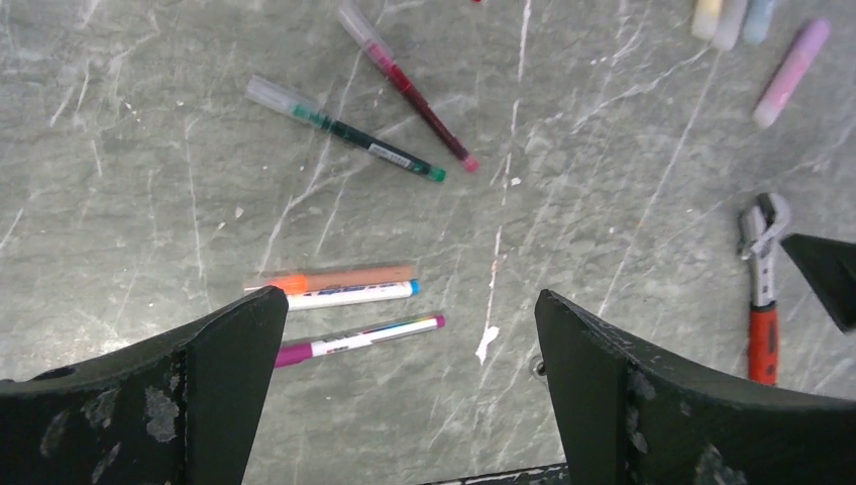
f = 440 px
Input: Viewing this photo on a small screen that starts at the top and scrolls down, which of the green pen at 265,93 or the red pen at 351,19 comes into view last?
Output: the green pen
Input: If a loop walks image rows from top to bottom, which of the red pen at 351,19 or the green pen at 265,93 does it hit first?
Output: the red pen
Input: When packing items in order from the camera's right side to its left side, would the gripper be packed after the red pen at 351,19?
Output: no
